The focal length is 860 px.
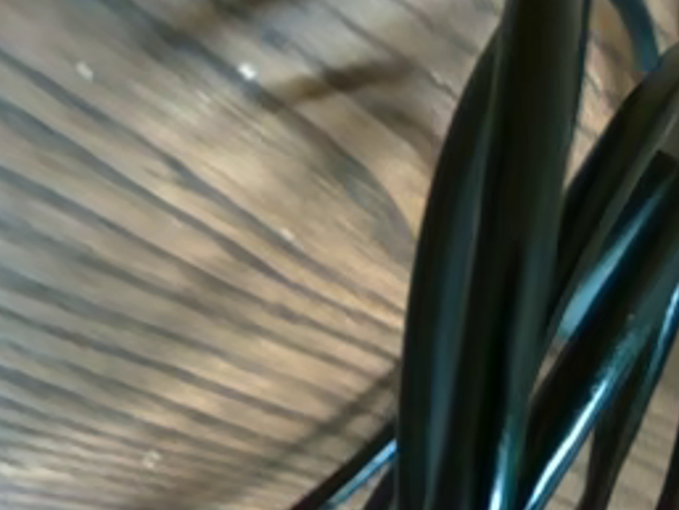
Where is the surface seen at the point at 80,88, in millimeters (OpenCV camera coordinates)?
(-29, -19, 103)

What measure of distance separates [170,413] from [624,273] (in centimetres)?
7.9

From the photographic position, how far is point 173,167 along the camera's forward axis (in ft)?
0.37

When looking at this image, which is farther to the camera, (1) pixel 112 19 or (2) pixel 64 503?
(2) pixel 64 503

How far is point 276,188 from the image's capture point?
0.12m

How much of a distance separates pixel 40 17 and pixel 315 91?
3.5 centimetres

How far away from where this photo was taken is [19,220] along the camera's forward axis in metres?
0.11

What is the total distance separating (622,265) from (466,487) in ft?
0.10

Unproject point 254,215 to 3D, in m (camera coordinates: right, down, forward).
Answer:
(-0.011, -0.005, 0.123)

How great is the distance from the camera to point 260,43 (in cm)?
11.0

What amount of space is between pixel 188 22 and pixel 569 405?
0.06 meters

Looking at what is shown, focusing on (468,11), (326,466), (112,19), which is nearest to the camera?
(112,19)

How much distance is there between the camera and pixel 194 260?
0.12 metres

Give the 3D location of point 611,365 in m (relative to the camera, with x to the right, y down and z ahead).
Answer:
(0.027, 0.011, 0.082)

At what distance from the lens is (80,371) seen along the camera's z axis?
0.407ft

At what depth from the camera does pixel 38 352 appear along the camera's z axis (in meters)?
0.12

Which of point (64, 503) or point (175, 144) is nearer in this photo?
point (175, 144)

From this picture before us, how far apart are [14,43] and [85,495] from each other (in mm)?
73

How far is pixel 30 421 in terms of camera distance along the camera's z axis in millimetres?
125

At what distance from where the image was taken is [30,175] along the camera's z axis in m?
0.11

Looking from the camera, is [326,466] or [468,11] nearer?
[468,11]

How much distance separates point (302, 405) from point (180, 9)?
7.2 cm

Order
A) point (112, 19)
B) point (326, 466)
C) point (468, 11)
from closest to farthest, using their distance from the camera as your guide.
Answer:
point (112, 19), point (468, 11), point (326, 466)
